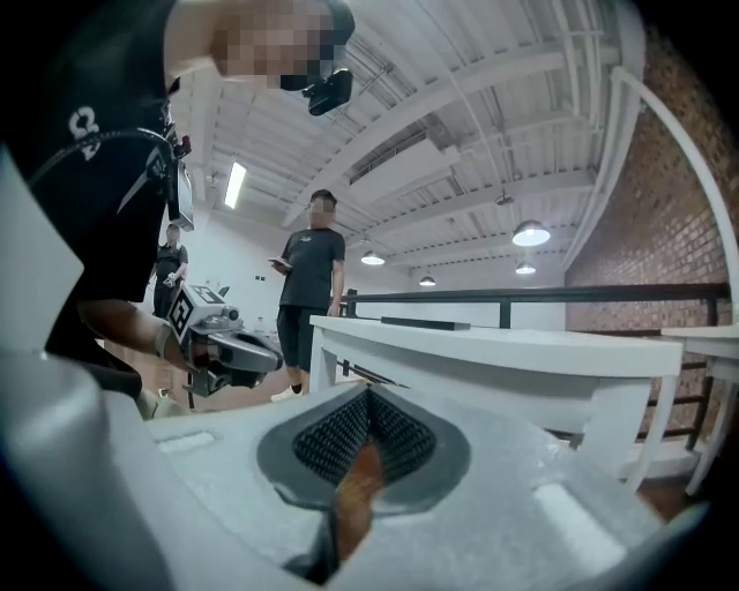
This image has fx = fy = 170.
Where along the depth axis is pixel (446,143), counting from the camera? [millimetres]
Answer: That's 1624 millimetres.
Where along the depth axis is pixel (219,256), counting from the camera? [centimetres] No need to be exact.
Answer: It's 283 centimetres away.
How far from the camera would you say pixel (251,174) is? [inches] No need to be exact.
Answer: Roughly 90 inches from the viewpoint.
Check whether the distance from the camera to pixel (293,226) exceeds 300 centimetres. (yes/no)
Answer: Yes.
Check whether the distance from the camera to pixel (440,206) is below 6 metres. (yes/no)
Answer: Yes.
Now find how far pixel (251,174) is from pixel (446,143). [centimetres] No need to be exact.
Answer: About 306 centimetres, straight-line.
